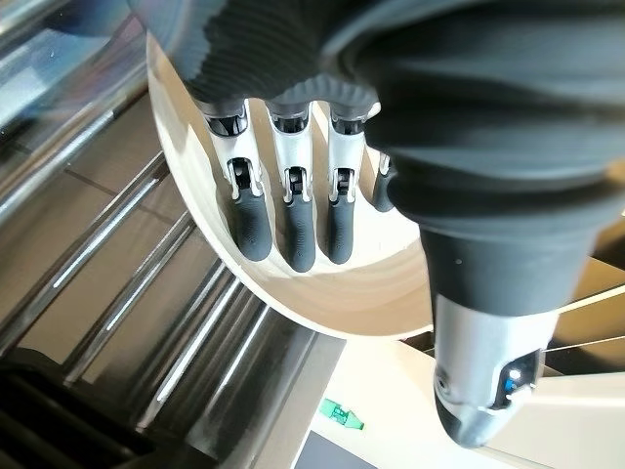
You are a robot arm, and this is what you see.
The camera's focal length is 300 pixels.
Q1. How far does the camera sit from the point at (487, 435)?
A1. Approximately 8.6 centimetres.

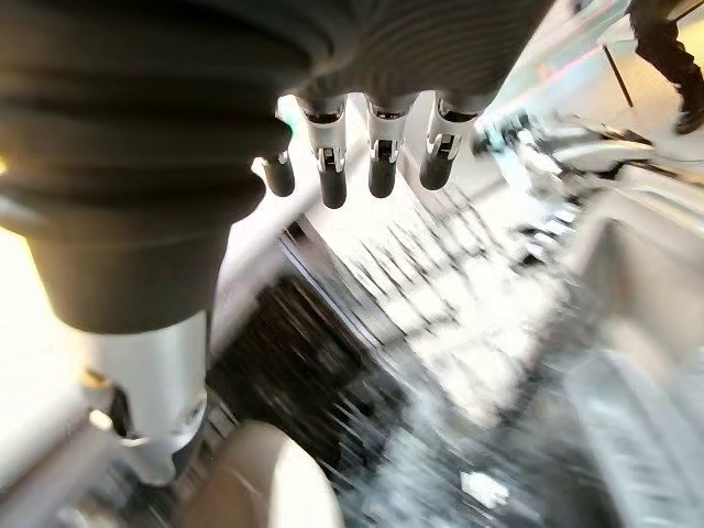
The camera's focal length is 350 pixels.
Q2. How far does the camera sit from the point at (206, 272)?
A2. Approximately 7.0 centimetres.

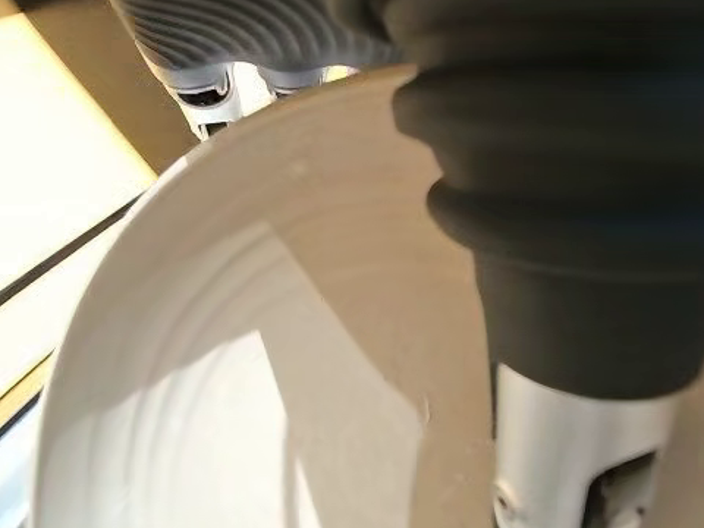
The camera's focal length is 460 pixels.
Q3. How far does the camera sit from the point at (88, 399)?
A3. Approximately 12.1 centimetres.

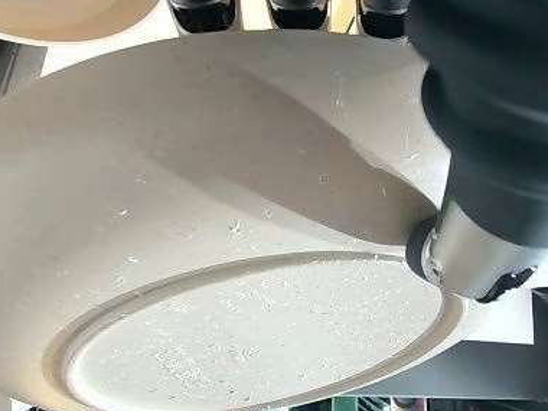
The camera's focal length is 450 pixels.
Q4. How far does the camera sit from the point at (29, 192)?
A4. Approximately 10.8 centimetres.

